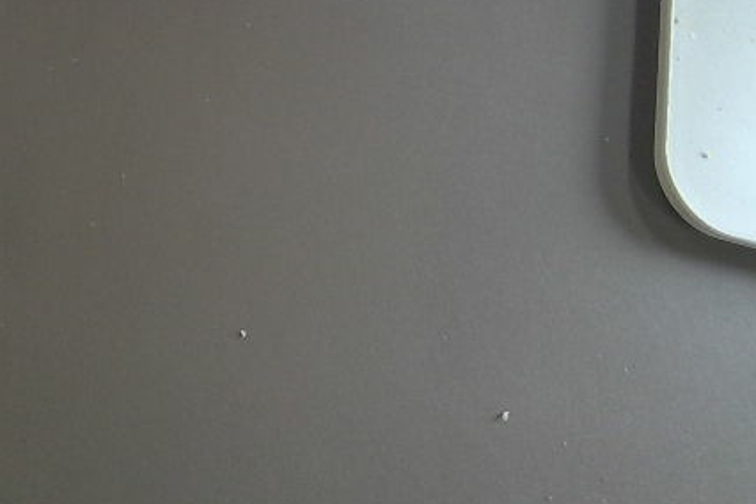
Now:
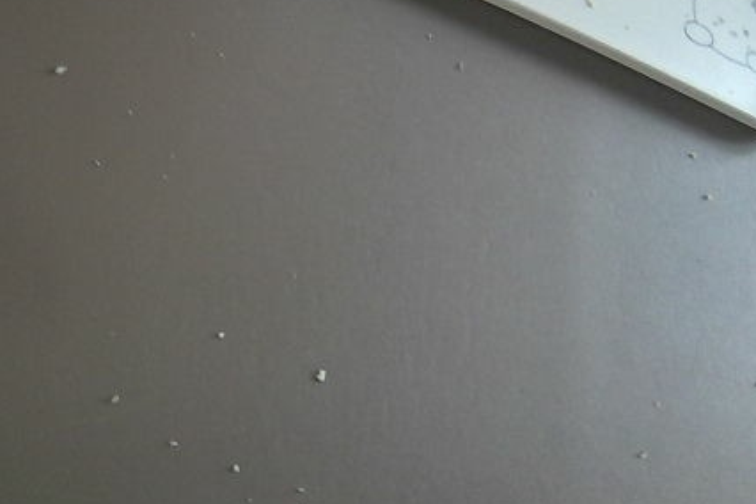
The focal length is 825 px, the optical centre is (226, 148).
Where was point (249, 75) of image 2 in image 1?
[647, 382]
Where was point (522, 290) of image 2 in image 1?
out of view
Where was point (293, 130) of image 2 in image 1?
[691, 427]
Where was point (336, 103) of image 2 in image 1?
[721, 393]
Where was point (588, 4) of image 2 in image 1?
out of view
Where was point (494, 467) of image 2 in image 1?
out of view
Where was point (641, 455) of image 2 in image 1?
out of view
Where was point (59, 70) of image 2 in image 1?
[499, 410]
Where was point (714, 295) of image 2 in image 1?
out of view
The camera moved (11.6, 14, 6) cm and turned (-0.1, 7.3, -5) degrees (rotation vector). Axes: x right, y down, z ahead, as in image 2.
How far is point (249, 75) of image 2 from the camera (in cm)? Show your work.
Same point in image 1: (647, 382)
Lens distortion: small
With the camera's turn undone = (647, 382) rotated by (0.1, -7.3, 5) degrees = (502, 398)
Disparity in y = 398 - 75 = 323 px
Pixels from centre = 398 - 148 = 250 px
Depth = (focal length * move down - pixels from centre * move ahead) / disparity = (825 * 14 - 250 * 6) / 323 = (11550 - 1500) / 323 = 10050 / 323 = 31.1 cm
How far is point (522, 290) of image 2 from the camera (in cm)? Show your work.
Same point in image 1: out of view, so can't triangulate
Depth by eye ≈ 33.3 cm
